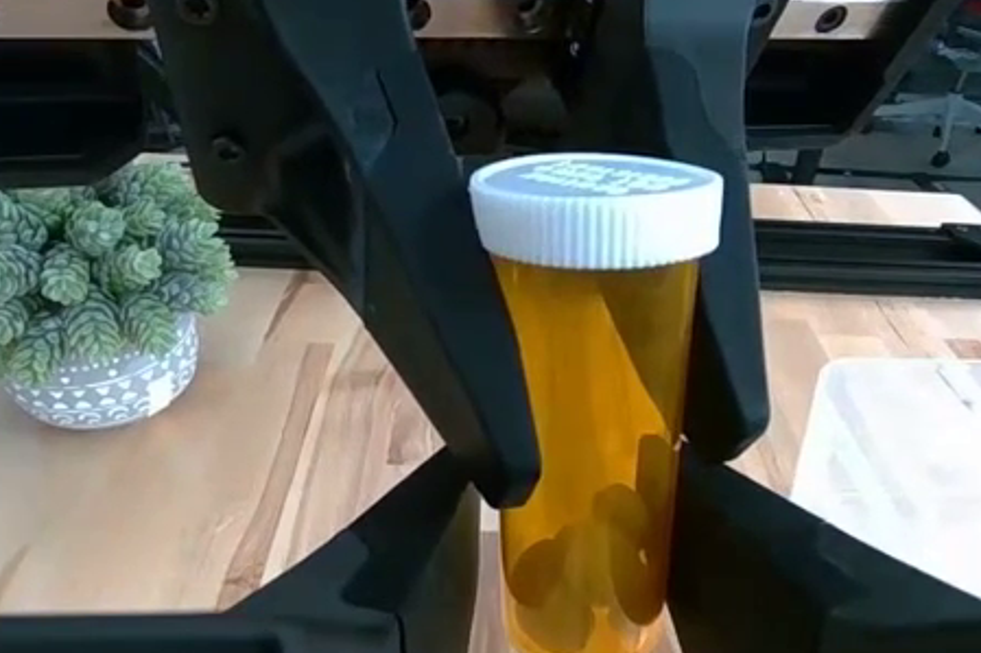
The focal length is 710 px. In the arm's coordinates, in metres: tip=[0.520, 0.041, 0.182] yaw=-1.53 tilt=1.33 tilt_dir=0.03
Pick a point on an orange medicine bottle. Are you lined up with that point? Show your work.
Orange medicine bottle: pixel (595, 221)
Where the gripper would land if lowered straight down: (578, 462)
Offset right in the picture ≈ -0.005 m, ignoring height (the point only appears right of the landing spot because of the viewpoint)
Offset up in the picture ≈ -0.018 m, ignoring height (the point only appears above the landing spot because of the viewpoint)
Picture right, in the arm's axes = (cos(yaw), sin(yaw)) = (cos(-1.53), sin(-1.53)) = (0.041, -0.999)
Picture up, in the arm's axes = (-sin(yaw), cos(yaw)) = (0.999, 0.041)
Move = offset right * picture right + offset up * picture up = -0.005 * (0.041, -0.999) + (-0.018) * (0.999, 0.041) = (-0.018, 0.004) m
New position = tip + move = (0.520, 0.041) + (-0.018, 0.004) = (0.502, 0.045) m
Length of the move = sqrt((-0.018)^2 + 0.004^2) = 0.018 m
Lined up (within 0.02 m)? 0.018 < 0.02, so yes
